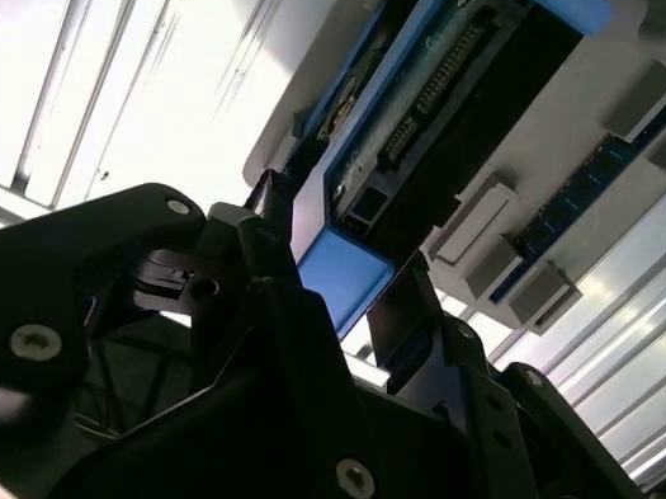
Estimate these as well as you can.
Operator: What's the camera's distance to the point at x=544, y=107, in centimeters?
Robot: Approximately 26.5 centimeters
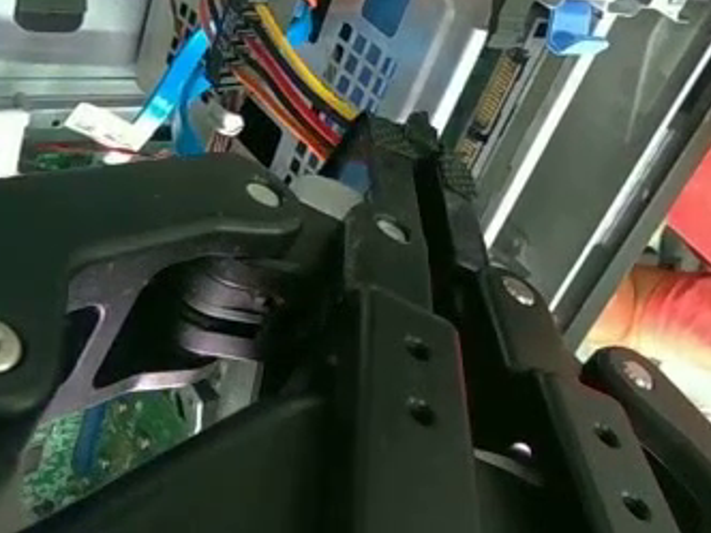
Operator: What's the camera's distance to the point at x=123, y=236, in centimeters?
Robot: Approximately 9.1 centimeters
